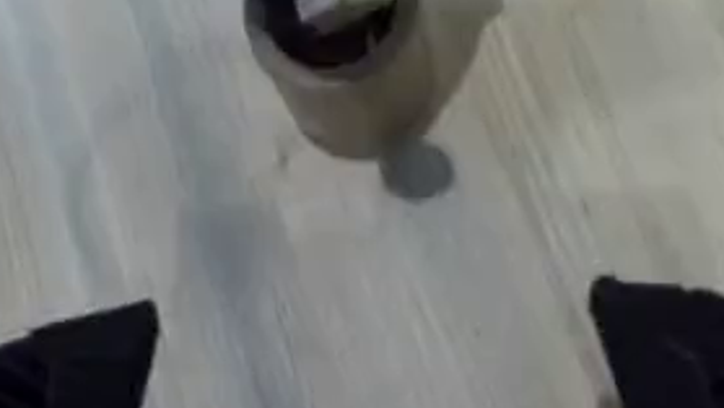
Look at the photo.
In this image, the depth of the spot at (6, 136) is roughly 14.8 inches.
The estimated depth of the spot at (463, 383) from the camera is 12.8 inches.
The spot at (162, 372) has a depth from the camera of 13.4 inches.
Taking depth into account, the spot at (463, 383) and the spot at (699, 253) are 3.6 inches apart.
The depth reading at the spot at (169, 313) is 13.7 inches.
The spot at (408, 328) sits 13.1 inches from the camera.
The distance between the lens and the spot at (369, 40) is 11.9 inches.
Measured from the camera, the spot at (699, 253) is 12.8 inches away.
